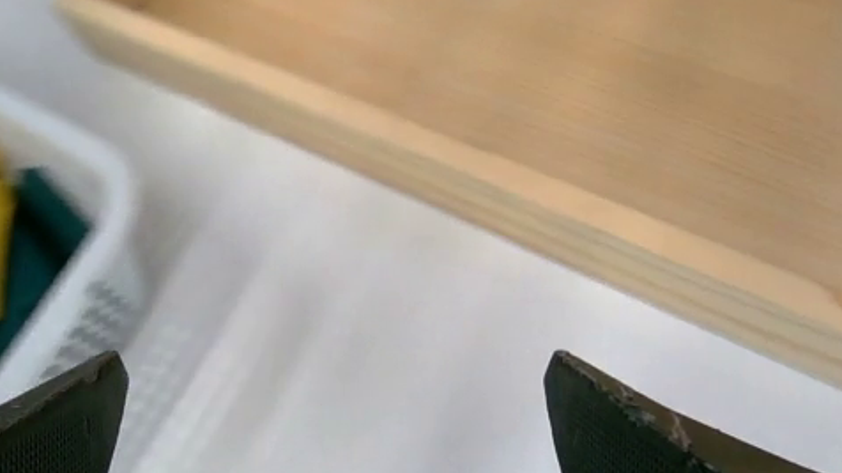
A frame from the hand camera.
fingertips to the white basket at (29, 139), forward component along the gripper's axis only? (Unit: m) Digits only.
0.176
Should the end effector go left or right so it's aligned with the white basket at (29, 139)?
left
